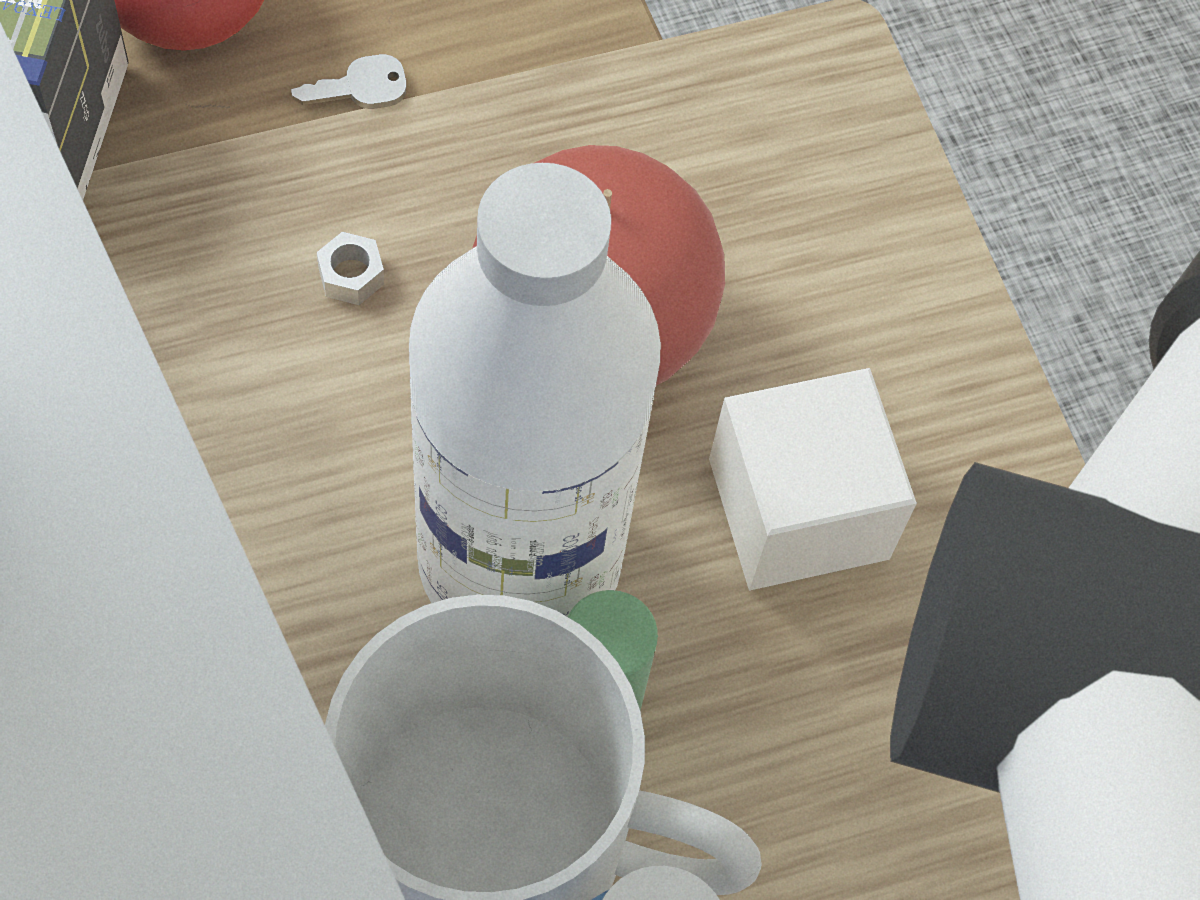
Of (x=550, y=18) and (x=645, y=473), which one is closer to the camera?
(x=645, y=473)

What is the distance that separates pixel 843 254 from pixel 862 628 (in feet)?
0.433

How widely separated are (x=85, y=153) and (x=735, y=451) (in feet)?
0.772

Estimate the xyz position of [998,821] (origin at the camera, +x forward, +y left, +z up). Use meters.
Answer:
(0.635, -0.117, -0.109)

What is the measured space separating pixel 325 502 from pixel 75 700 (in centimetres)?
39.0

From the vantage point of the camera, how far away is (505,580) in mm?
598

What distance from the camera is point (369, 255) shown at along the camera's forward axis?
691mm

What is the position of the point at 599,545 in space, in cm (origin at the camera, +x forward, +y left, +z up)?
(59.3, 0.0, -2.6)

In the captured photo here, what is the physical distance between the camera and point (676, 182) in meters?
0.648

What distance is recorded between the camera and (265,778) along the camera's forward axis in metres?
0.273

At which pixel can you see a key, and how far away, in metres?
(360, 84), 0.727 metres

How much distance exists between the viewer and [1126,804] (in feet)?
1.048

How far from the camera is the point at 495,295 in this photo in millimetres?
499

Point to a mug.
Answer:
[510,760]

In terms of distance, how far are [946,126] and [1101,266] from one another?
0.181m

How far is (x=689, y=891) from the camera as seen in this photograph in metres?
0.481

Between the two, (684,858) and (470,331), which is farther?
(684,858)

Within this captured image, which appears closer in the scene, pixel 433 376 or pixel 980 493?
pixel 980 493

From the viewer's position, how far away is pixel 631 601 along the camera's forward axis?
0.595 m
